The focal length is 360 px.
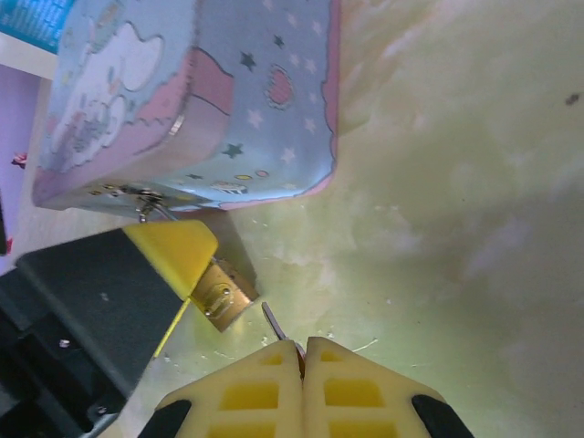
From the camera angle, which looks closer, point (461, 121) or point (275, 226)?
point (461, 121)

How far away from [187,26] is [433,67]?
0.087m

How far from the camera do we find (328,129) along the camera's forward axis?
0.151m

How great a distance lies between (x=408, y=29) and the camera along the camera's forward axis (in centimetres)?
14.1

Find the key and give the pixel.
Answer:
(272, 319)

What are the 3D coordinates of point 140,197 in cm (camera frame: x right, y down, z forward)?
(-7.4, -1.1, 17.1)

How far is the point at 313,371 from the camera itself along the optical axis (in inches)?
2.88

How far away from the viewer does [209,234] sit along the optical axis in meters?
0.164

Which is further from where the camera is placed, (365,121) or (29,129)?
(29,129)

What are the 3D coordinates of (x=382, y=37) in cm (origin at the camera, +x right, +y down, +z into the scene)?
(3.7, -7.7, 14.9)

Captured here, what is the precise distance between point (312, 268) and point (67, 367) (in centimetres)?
9.6

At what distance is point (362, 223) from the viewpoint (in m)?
0.140

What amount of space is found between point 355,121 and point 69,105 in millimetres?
151

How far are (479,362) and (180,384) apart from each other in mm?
165

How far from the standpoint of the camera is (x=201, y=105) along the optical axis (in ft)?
0.336

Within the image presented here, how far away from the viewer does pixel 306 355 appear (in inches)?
3.18

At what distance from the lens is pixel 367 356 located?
0.422 feet

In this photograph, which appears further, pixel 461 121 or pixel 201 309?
pixel 201 309
